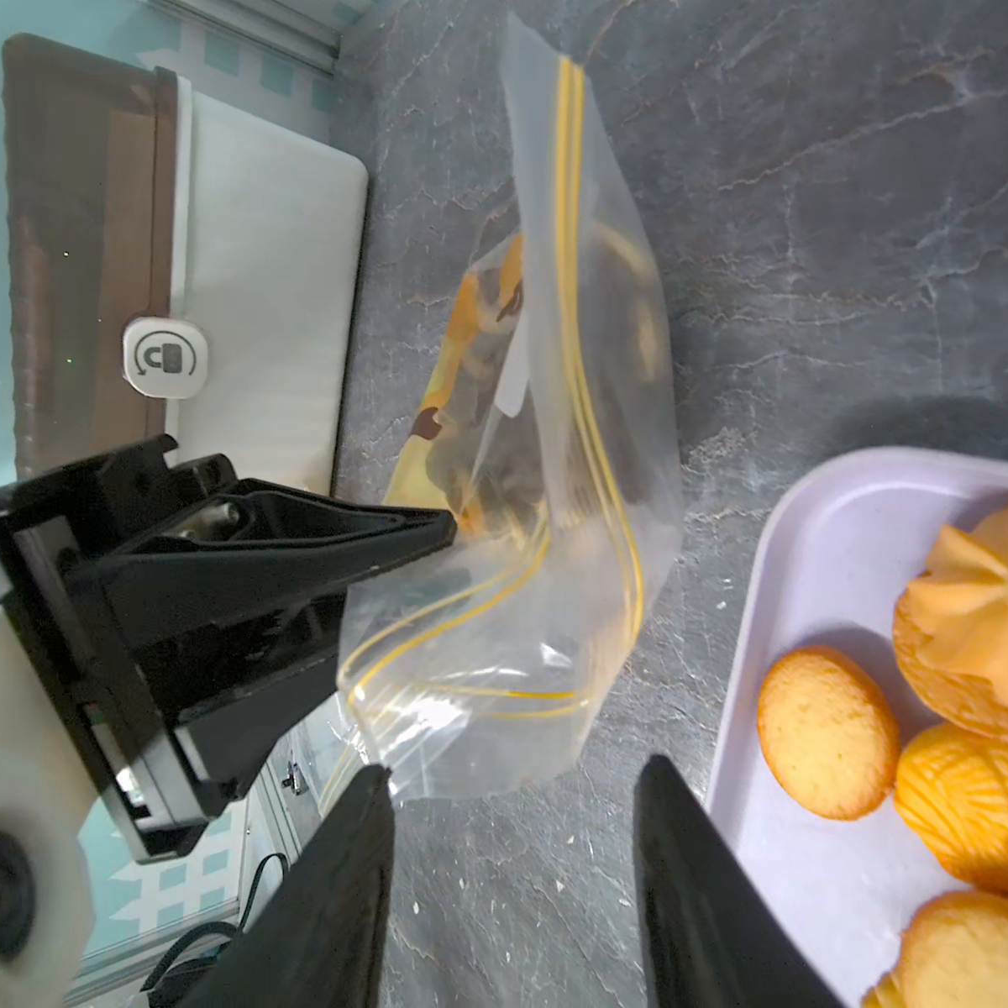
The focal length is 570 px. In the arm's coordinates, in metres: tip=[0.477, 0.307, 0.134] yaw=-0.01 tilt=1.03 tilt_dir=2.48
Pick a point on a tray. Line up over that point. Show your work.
Tray: at (847, 879)
Going straight down, the gripper lands at: (808, 704)
Error right in the picture ~ 0.001 m
Error up in the picture ~ -0.048 m
Picture right, in the arm's axes = (cos(yaw), sin(yaw)) = (cos(-0.01), sin(-0.01)) = (1.000, -0.010)
Picture up, in the arm's axes = (-sin(yaw), cos(yaw)) = (0.010, 1.000)
Move = error right * picture right + error up * picture up = 0.001 * (1.000, -0.010) + (-0.048) * (0.010, 1.000) = (0.001, -0.048) m
Goal = tip + move = (0.477, 0.307) + (0.001, -0.048) = (0.478, 0.259) m
Distance to move = sqrt(0.001**2 + (-0.048)**2) = 0.048 m
Lined up already (within 0.02 m)? 0.048 >= 0.02, so no
